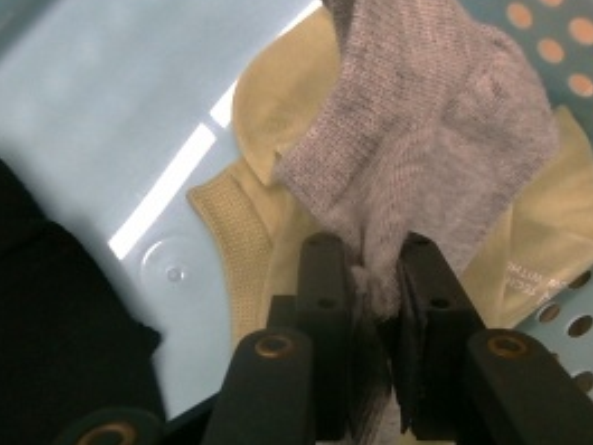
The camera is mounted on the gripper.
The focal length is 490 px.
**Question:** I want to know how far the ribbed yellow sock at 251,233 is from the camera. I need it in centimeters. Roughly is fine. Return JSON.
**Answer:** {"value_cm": 16}

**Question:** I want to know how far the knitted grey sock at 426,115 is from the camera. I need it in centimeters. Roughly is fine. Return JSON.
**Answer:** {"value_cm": 10}

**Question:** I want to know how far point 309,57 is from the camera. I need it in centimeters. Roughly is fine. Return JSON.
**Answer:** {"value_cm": 16}

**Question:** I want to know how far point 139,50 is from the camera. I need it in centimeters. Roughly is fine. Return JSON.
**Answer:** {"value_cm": 16}

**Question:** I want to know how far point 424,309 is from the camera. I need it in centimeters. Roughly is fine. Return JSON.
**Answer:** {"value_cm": 8}

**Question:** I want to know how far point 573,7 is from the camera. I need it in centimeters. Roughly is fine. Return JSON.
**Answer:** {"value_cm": 13}

